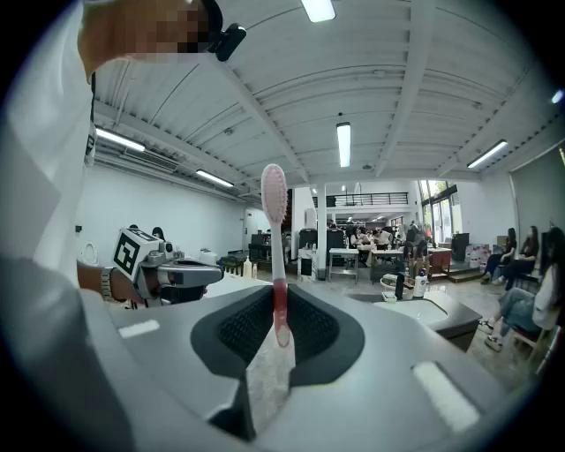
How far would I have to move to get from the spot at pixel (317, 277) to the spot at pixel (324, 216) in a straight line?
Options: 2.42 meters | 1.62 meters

1.62 meters

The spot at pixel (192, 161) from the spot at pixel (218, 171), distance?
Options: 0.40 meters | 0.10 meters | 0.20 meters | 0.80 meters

0.80 meters

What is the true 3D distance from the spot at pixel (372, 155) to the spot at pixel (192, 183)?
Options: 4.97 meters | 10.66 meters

4.97 meters

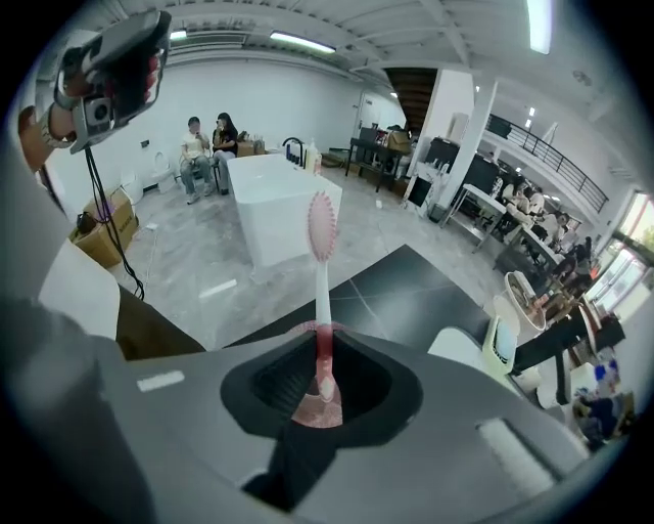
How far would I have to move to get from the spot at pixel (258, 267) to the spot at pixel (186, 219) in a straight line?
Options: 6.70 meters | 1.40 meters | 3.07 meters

1.40 meters

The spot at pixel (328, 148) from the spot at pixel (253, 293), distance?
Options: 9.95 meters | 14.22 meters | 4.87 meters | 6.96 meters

4.87 meters

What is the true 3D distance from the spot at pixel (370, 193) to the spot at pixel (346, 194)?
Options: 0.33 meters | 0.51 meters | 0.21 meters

0.51 meters

